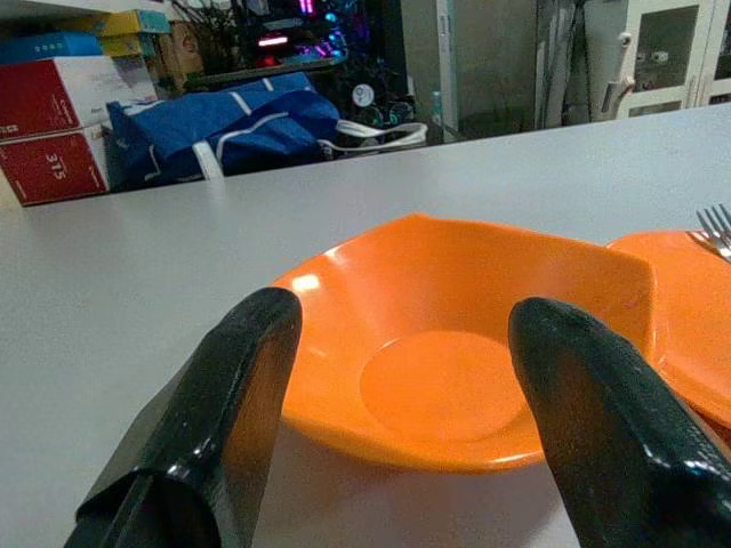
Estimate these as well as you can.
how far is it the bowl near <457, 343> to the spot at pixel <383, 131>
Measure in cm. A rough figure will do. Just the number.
64
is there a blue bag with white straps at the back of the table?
Yes, a blue bag with white straps is lying at the back.
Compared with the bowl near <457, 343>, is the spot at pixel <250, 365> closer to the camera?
Yes.
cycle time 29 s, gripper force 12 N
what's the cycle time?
29 s
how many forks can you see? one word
One
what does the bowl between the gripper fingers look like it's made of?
It looks like glossy plastic.
